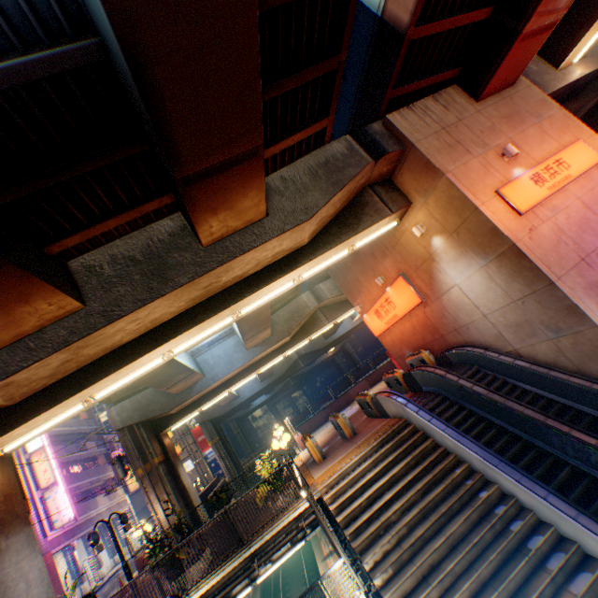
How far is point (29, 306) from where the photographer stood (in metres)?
6.62

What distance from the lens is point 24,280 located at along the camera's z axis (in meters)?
6.00

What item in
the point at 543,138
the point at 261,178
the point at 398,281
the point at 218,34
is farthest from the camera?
the point at 398,281

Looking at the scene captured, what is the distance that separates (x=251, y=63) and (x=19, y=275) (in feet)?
19.3

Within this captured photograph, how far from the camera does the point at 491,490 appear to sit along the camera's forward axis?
7824 mm

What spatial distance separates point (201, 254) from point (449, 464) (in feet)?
31.4

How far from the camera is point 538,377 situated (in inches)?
391

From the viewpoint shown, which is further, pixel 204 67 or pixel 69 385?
pixel 69 385

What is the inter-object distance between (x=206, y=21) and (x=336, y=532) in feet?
44.0

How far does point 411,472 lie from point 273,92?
11371 millimetres

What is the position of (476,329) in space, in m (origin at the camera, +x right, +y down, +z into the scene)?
(7.08, 1.21, 11.95)

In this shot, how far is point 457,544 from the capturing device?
7.28 meters

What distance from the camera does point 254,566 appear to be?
9.73 meters

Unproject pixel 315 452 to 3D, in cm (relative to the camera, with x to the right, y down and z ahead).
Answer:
(72, 681, 1324)

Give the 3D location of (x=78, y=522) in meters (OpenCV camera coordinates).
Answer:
(-20.79, 21.05, 28.12)

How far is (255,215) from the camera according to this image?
873cm

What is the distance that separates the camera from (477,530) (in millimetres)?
7262

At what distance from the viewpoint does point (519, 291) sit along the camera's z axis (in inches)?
374

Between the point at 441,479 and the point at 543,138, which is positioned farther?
the point at 543,138

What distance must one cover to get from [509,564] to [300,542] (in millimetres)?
7470

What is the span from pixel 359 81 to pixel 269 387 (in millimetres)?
38853

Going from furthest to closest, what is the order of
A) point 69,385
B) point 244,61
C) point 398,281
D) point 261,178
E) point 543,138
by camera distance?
1. point 398,281
2. point 543,138
3. point 69,385
4. point 261,178
5. point 244,61

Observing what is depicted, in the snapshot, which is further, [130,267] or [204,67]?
[130,267]
